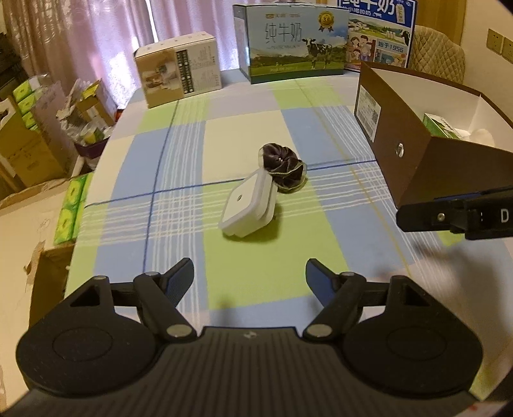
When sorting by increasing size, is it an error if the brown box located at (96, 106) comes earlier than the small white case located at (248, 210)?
yes

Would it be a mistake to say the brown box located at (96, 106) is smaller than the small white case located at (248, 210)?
yes

